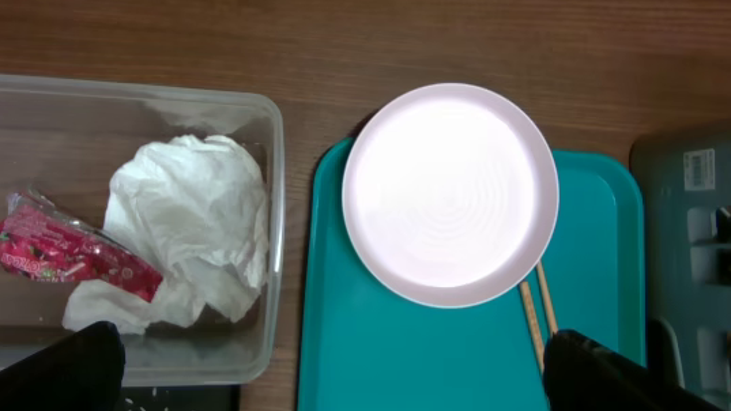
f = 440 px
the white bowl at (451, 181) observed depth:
39 centimetres.
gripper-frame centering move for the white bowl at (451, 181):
Right 10 centimetres, down 9 centimetres.
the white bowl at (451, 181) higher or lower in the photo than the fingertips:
Higher.
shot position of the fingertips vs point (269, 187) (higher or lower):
Lower.
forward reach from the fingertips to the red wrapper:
20 centimetres.
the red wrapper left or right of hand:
Left.
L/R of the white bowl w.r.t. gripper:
Right.
